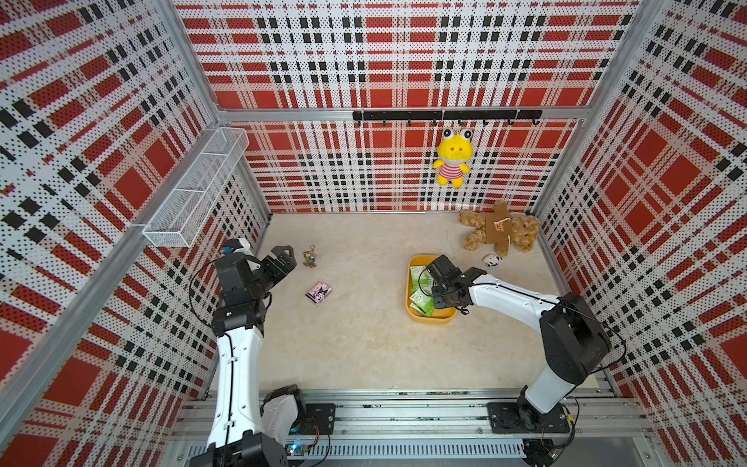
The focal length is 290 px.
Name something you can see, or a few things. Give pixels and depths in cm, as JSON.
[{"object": "pink tissue pack", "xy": [320, 291], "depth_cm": 97.2}, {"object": "small keychain charm", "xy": [310, 260], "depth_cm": 107.5}, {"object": "white wire mesh basket", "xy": [178, 219], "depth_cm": 70.5}]
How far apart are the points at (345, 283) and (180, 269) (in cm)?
48.4
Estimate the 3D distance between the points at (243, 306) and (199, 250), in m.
0.43
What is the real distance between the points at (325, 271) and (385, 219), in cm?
35.7
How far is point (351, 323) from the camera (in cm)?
92.8
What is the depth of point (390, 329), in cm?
91.2
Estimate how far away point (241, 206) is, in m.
1.10
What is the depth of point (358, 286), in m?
1.01
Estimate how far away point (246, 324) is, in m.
0.51
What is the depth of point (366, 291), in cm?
100.2
